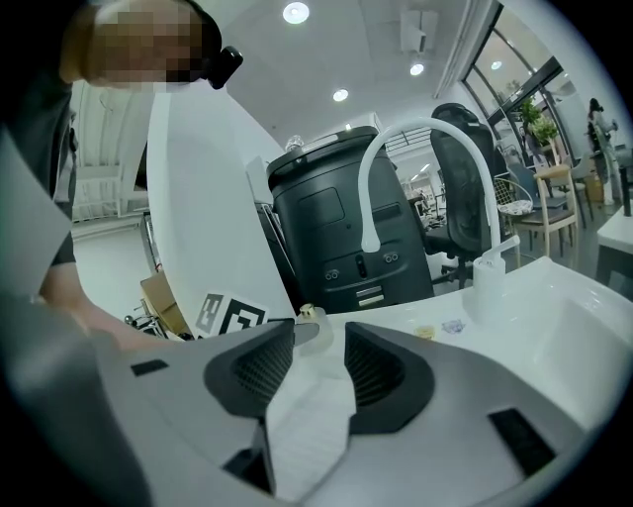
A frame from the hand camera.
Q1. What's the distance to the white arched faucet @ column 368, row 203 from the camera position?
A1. About 0.214 metres.

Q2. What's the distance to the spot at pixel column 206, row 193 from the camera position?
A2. About 0.289 metres.

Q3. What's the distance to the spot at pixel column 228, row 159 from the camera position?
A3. About 0.365 metres.

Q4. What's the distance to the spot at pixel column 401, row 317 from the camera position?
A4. About 0.275 metres.

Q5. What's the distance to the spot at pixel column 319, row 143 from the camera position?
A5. About 0.435 metres.

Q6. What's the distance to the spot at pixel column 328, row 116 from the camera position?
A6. About 3.920 metres.

